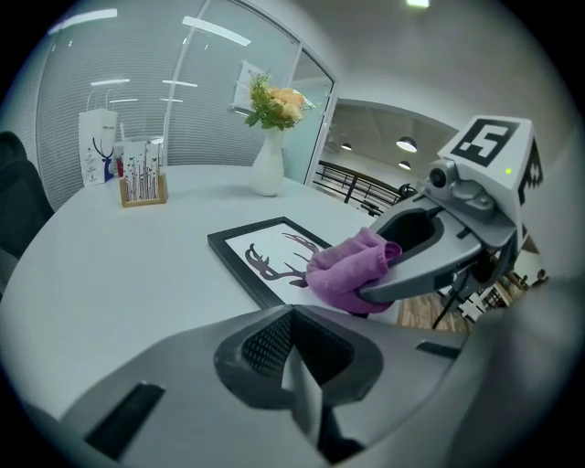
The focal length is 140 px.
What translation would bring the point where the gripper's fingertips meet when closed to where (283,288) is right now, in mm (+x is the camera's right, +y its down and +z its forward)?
(-17, 3, 29)

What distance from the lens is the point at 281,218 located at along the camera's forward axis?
266mm

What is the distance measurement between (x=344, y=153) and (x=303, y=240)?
4.396 m

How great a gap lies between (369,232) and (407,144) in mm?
3770

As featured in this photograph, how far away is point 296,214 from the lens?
342 mm

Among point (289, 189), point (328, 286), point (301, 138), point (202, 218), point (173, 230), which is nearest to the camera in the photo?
point (328, 286)

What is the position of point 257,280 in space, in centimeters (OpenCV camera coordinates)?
(-3.6, 4.6, 13.3)

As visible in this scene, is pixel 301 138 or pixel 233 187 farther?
pixel 301 138

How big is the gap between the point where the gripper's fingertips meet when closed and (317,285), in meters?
0.018

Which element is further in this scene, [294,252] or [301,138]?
[301,138]

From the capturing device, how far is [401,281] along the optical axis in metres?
0.080

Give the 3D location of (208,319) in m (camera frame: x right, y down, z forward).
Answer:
(-0.070, 0.071, 0.095)

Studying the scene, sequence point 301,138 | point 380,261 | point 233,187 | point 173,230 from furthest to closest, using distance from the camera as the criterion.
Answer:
point 301,138, point 233,187, point 173,230, point 380,261

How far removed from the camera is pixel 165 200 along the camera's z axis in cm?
23.7

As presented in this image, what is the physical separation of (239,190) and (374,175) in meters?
4.338

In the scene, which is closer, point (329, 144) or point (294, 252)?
point (294, 252)

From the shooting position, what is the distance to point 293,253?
19.2cm

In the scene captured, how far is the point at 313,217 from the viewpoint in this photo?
354mm

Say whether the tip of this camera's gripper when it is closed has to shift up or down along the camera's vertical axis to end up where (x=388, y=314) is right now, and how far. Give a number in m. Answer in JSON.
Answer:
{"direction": "down", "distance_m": 0.050}

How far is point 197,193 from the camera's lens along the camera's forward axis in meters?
0.314

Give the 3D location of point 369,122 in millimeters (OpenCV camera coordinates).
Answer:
(2124, -3094, 2879)

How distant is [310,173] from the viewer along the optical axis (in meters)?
2.220

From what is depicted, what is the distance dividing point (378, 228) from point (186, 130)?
4.730 ft

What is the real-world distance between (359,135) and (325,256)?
4.583 m

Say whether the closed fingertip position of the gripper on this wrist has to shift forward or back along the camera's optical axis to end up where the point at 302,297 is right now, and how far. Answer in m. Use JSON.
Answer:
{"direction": "forward", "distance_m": 0.025}

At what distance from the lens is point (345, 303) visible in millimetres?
111

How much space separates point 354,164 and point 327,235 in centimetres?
426.5
